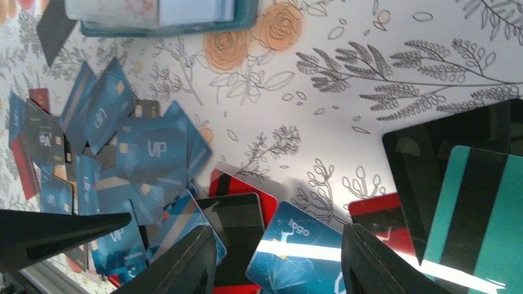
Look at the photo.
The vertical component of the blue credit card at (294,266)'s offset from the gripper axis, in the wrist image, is 5.3 cm down.
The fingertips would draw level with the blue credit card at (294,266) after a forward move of 3.4 cm.
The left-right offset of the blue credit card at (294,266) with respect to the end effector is 0.7 cm right.
